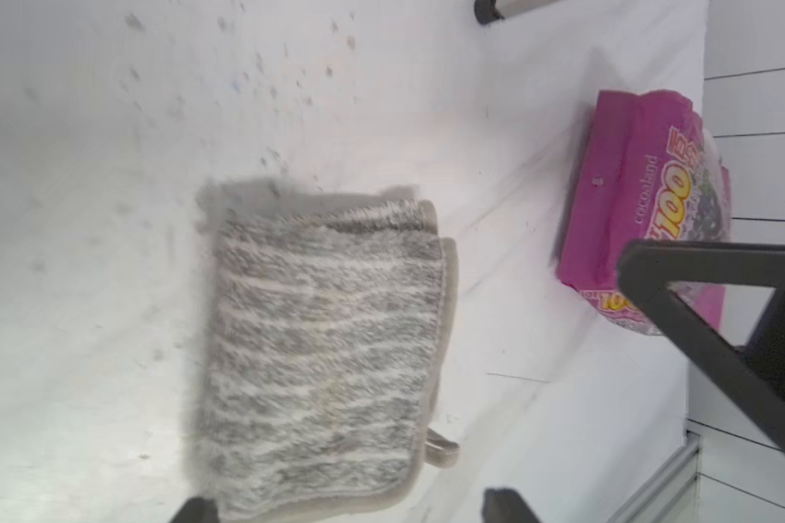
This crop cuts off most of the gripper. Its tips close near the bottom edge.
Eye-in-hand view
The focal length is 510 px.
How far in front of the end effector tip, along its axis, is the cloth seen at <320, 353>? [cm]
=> About 9.9 centimeters
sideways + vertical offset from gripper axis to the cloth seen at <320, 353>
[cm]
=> Left 0.2 centimeters / down 4.8 centimeters
